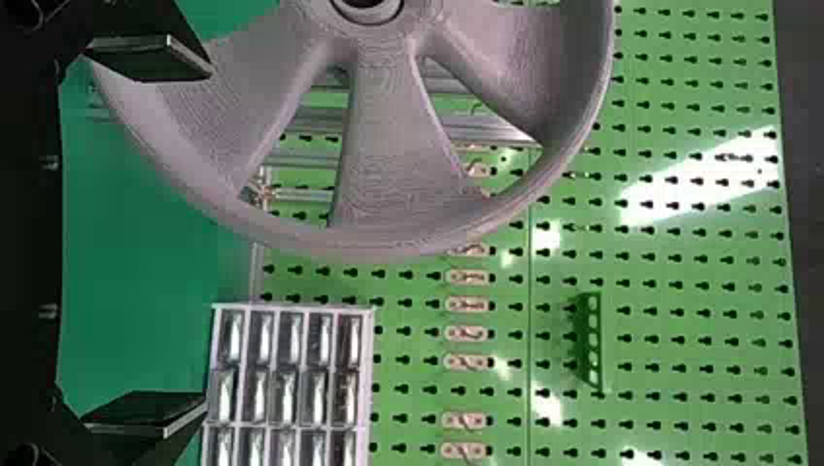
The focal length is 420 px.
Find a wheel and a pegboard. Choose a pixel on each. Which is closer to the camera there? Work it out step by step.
Wheel: at (527, 55), depth ≈ 24.6 cm
Pegboard: at (653, 233), depth ≈ 78.3 cm
Comparison: 24.6 < 78.3
Answer: wheel
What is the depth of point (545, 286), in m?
0.762
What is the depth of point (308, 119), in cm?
36.4
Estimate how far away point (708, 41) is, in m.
0.832
